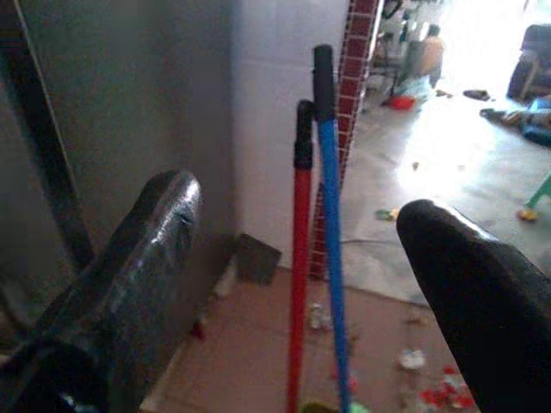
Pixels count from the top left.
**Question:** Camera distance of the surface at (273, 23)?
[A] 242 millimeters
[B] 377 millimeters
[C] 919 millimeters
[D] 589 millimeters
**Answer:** C

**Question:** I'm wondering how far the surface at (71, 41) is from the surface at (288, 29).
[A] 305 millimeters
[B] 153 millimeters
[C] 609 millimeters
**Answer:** C

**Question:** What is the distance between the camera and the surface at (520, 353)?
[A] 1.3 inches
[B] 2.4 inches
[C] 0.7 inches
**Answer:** B

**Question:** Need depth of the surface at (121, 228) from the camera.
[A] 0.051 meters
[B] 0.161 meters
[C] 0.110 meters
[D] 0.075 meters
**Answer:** D

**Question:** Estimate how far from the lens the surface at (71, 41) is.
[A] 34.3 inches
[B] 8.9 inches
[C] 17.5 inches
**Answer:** C

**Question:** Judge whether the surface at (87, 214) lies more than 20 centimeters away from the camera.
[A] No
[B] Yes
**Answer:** B

